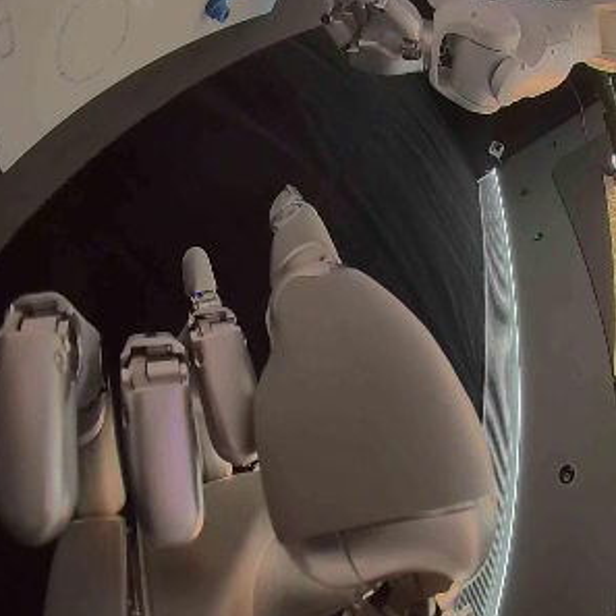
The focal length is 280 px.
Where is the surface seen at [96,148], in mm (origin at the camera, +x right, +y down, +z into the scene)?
(-226, -141, 229)

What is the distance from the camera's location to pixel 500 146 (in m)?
2.587

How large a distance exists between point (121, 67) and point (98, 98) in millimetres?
33

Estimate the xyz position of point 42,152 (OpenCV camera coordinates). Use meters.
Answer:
(-0.222, -0.108, 0.155)

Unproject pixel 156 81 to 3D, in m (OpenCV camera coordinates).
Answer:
(-0.168, -0.210, 0.251)

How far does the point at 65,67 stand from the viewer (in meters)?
0.120

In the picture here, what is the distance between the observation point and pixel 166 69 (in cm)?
25.1

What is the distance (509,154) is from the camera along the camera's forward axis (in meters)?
2.603

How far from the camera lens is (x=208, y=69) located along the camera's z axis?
34.5 cm

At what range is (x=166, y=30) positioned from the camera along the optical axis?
0.193 m

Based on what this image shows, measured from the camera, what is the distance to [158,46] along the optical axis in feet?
0.662

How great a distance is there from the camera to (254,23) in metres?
0.350

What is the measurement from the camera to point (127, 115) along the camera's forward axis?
0.245m

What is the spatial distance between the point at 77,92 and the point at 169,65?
0.133 metres
